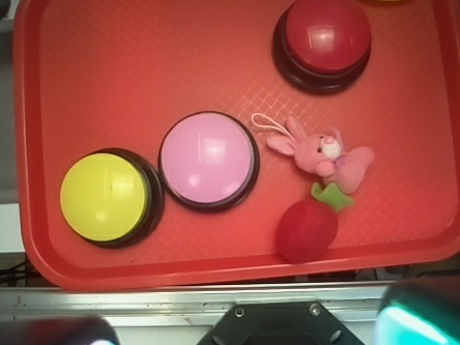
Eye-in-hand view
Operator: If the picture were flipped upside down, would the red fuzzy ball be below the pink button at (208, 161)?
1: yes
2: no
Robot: 2
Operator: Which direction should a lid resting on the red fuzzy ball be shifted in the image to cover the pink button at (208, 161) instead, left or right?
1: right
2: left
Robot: 2
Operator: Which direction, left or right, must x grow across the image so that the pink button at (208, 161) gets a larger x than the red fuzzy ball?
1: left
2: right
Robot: 1
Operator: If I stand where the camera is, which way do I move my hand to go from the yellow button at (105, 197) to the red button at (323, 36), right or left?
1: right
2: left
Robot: 1
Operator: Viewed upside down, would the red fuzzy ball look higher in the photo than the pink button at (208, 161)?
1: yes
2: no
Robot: 1
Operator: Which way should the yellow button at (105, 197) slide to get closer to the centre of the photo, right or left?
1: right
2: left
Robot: 1
